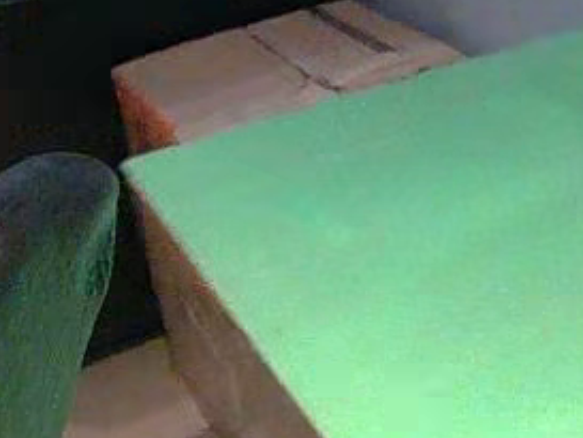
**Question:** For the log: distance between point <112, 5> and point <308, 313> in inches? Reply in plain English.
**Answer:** The straight-line distance between point <112, 5> and point <308, 313> is 21.6 inches.

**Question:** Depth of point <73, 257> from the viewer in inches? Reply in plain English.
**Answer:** Point <73, 257> appears at a camera distance of 3.5 inches.

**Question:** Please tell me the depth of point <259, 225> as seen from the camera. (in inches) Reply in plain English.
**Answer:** Relative to the camera, point <259, 225> sits at a depth of 20.0 inches.

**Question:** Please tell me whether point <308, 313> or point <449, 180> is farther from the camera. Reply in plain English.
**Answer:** Of the two, point <308, 313> and point <449, 180>, the farther is point <449, 180>.

